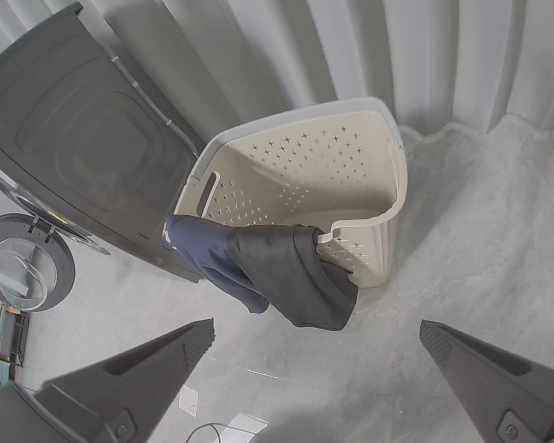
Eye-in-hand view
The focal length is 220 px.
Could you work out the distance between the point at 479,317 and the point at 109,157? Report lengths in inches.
37.5 inches
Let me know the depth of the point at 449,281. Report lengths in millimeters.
417 millimeters
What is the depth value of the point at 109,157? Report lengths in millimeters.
481 millimeters
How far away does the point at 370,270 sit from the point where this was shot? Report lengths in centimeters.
38.0 centimeters
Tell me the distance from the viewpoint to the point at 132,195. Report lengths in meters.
0.543 meters
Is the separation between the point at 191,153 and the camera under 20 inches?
No
